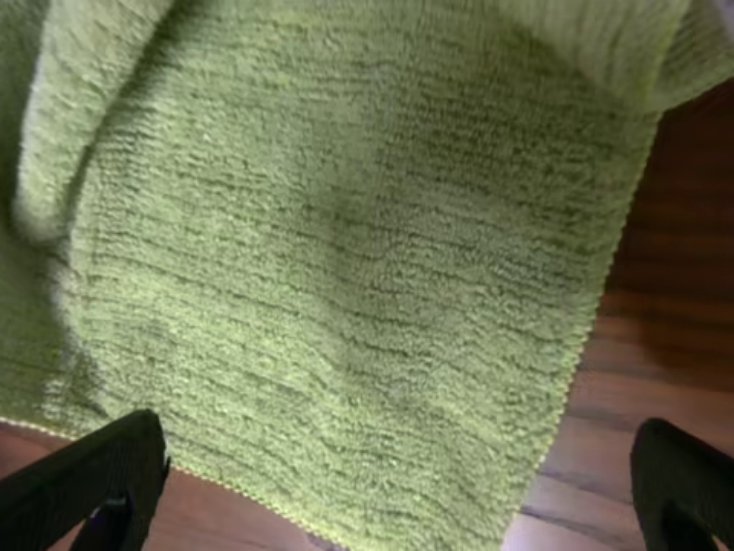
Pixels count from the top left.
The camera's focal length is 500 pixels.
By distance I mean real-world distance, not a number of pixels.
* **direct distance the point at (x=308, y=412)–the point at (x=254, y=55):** 4 in
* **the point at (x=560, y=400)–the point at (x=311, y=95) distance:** 4 in
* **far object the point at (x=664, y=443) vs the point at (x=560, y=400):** the point at (x=560, y=400)
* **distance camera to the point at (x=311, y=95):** 5 in
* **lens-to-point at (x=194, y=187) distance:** 6 in
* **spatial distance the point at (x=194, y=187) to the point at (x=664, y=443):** 5 in
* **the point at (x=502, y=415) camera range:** 5 in
